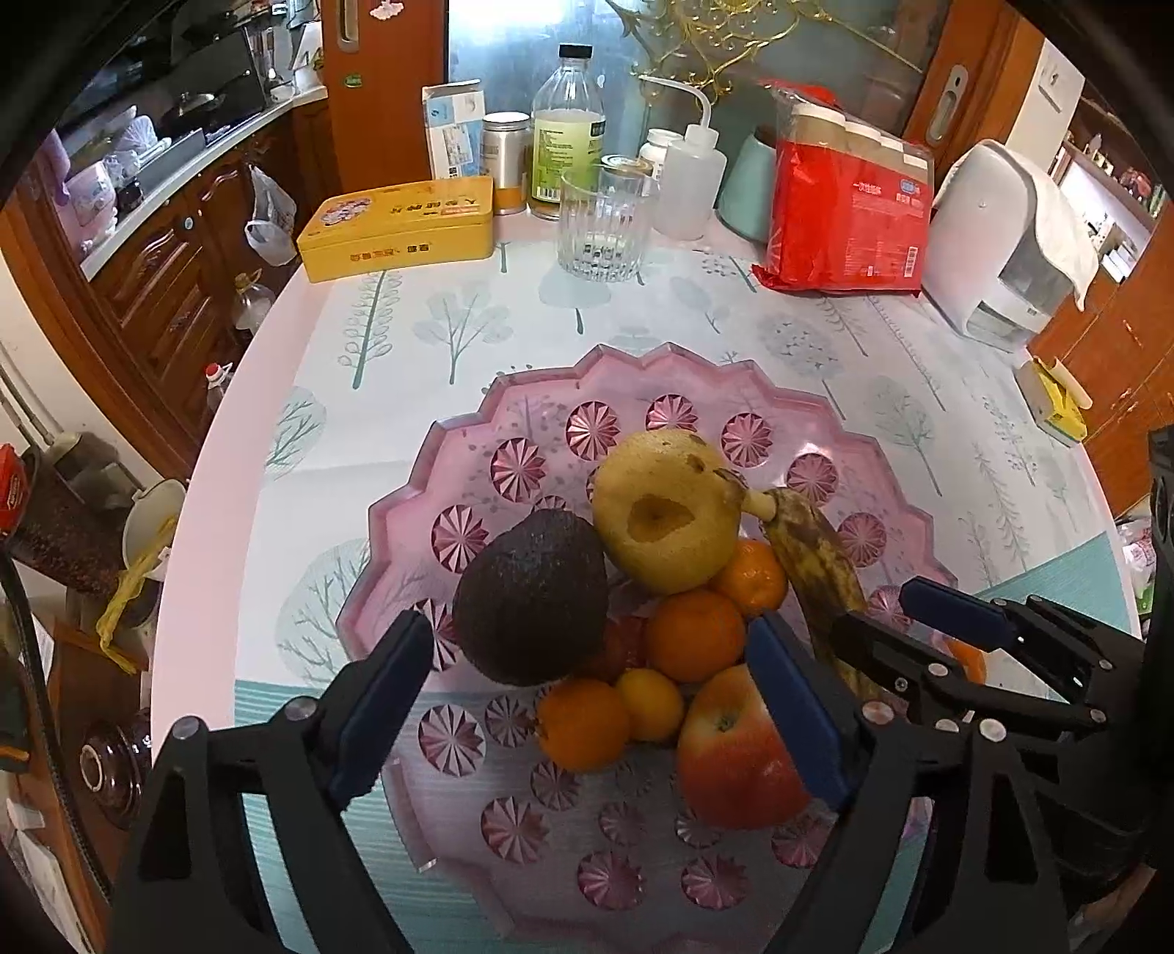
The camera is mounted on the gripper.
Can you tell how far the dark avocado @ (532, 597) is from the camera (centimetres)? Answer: 14.8 centimetres
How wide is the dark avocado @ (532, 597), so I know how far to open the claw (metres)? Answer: 0.056 metres
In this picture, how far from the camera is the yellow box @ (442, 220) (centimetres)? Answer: 32.1 centimetres
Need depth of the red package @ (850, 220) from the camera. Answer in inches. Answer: 12.8 inches
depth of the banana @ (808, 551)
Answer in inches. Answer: 7.2 inches
